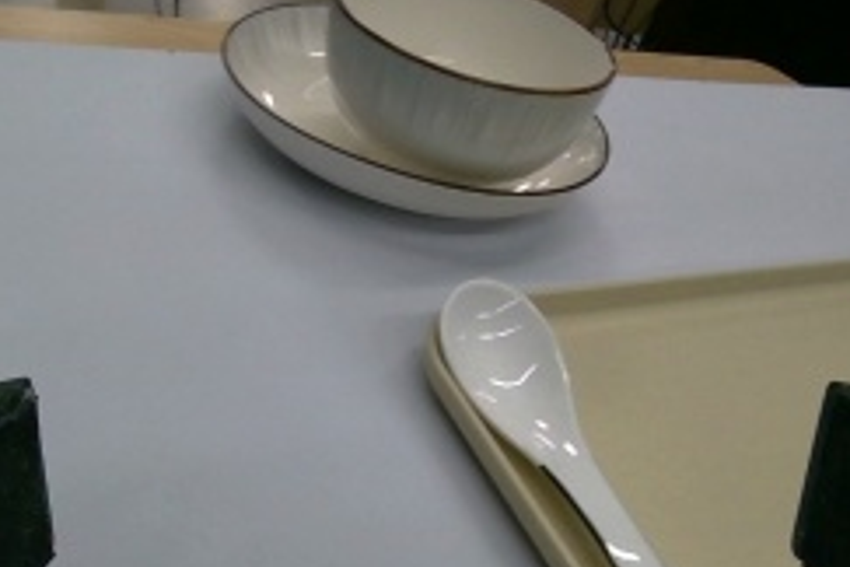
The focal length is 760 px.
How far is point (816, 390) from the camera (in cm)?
29.1
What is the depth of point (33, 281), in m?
0.245
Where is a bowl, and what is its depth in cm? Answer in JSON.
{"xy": [494, 50], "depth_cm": 34.0}
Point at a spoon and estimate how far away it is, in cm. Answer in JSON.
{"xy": [498, 348], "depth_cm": 24.1}
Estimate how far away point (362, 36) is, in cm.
27.0
